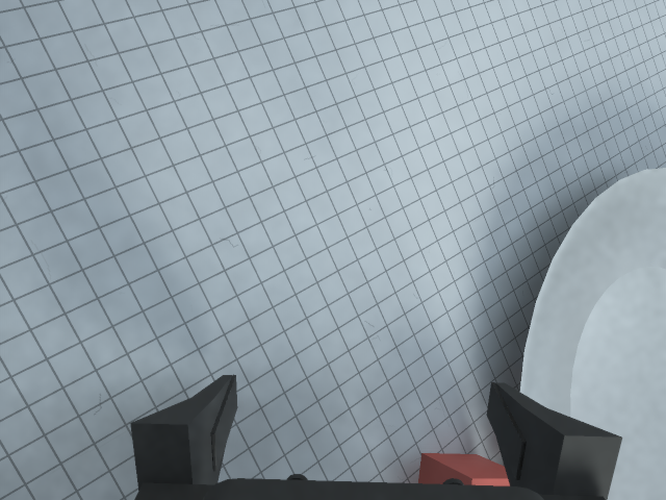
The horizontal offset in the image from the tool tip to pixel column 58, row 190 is 9.4 centimeters left.
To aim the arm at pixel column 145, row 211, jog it 7.2 centimeters left and 5.5 centimeters up.
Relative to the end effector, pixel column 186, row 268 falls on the left.
